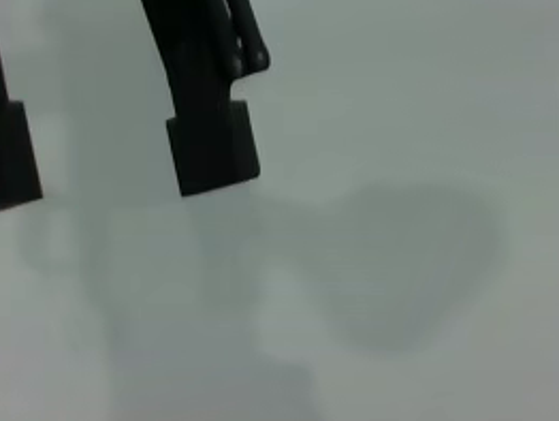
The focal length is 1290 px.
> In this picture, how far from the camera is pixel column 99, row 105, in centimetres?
Close to 53.1 cm.
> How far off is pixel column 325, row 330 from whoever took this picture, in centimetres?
Maybe 45.2 cm.
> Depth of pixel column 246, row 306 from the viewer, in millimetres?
Depth: 454 mm.
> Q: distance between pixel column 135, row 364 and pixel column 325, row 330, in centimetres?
Around 6.9 cm.
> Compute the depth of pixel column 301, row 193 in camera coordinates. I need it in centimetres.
It's roughly 50.9 cm from the lens.
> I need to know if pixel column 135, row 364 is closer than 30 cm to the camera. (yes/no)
No.
